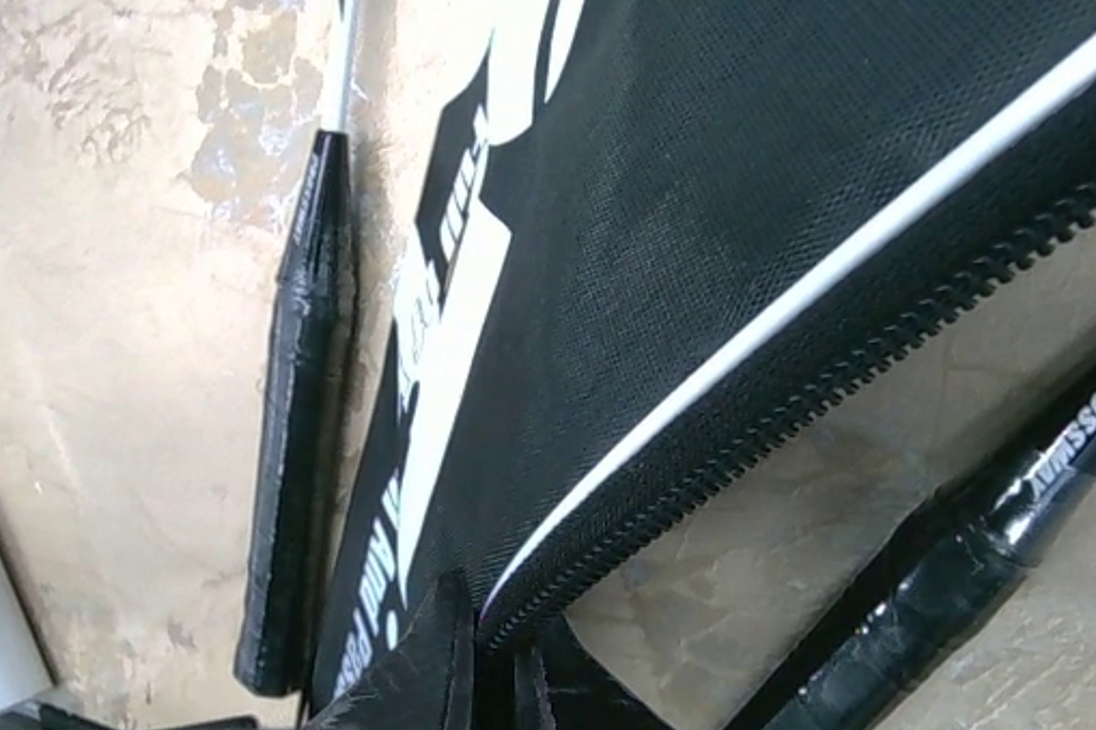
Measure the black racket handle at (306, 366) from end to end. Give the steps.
Physical size ≈ 20.2 cm
Edges: (271, 695), (332, 134)
Apparent size = √((332 − 271)² + (695 − 134)²) = 564 px
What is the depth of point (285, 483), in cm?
29.2
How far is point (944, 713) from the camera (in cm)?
19.9
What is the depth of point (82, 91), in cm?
34.8
